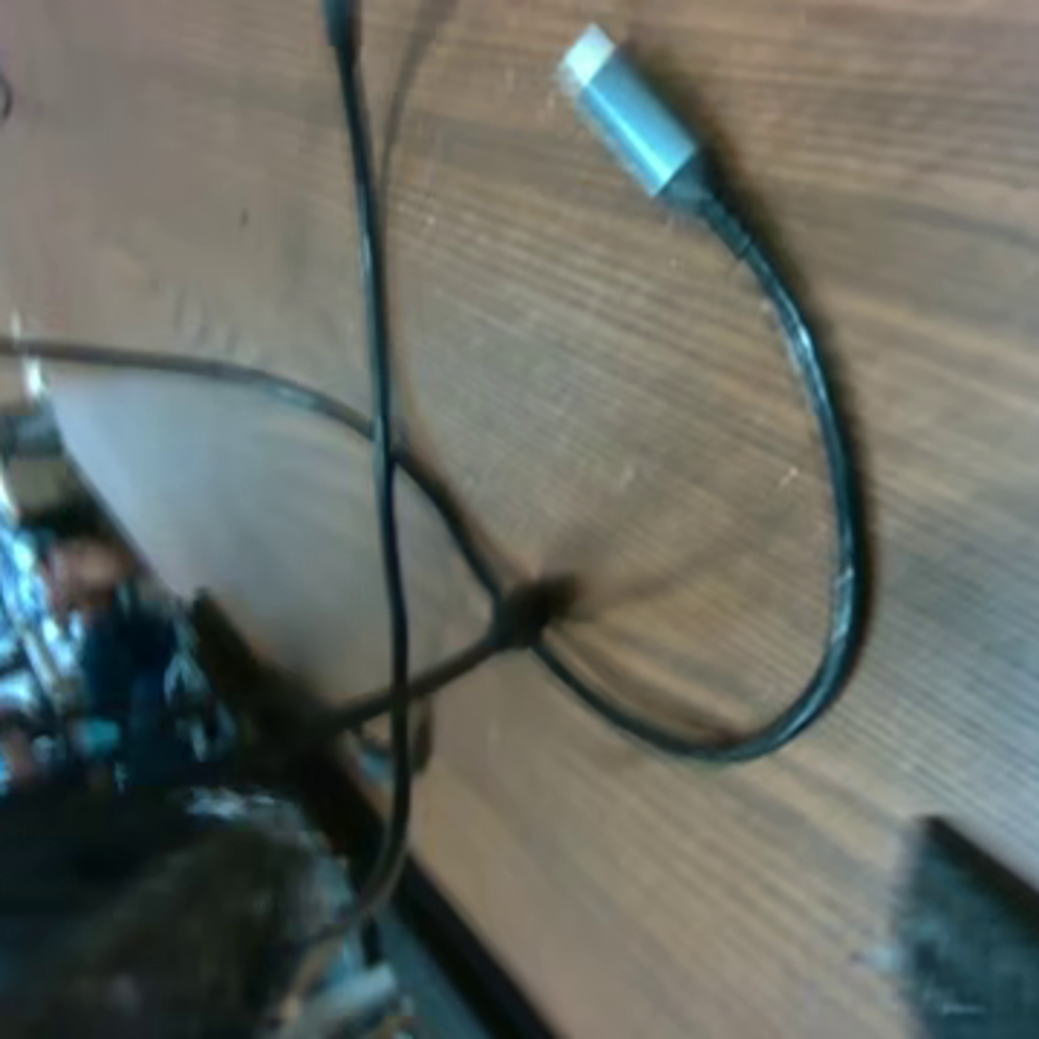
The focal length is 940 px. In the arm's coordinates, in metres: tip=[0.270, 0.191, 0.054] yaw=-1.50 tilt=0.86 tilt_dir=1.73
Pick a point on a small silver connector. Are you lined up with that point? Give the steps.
Small silver connector: pixel (630, 116)
Spot straight below the gripper: (963, 617)
Error right in the image ≈ -0.064 m
Error up in the image ≈ 0.062 m
Image right, in the arm's axes = (cos(yaw), sin(yaw)) = (cos(-1.50), sin(-1.50)) = (0.071, -0.997)
Image up, in the arm's axes = (-sin(yaw), cos(yaw)) = (0.997, 0.071)
Move = error right * image right + error up * image up = -0.064 * (0.071, -0.997) + 0.062 * (0.997, 0.071) = (0.057, 0.068) m
Goal = tip + move = (0.270, 0.191) + (0.057, 0.068) = (0.327, 0.259) m
Distance to move = sqrt(0.057^2 + 0.068^2) = 0.089 m
Lined up (within 0.02 m)? 0.089 >= 0.02, so no
